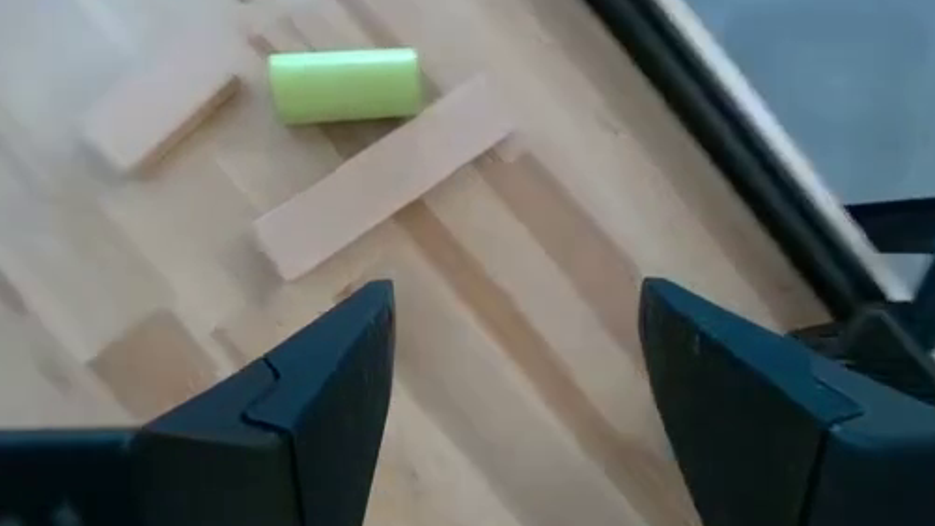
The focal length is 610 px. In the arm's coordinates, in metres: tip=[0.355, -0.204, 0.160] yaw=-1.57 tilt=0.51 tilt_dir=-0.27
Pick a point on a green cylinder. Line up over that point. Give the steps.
Green cylinder: at (333, 86)
Going straight down, the gripper lands at: (434, 290)
Offset right in the picture ≈ -0.046 m
Offset up in the picture ≈ 0.083 m
Picture right, in the arm's axes = (cos(yaw), sin(yaw)) = (cos(-1.57), sin(-1.57)) = (0.001, -1.000)
Picture up, in the arm's axes = (-sin(yaw), cos(yaw)) = (1.000, 0.001)
Move = offset right × picture right + offset up × picture up = -0.046 × (0.001, -1.000) + 0.083 × (1.000, 0.001) = (0.083, 0.046) m
New position = tip + move = (0.355, -0.204) + (0.083, 0.046) = (0.438, -0.158) m
Length of the move = √(0.083² + 0.046²) = 0.095 m
Lined up before the move (within 0.02 m)? 0.095 ≥ 0.02, so no
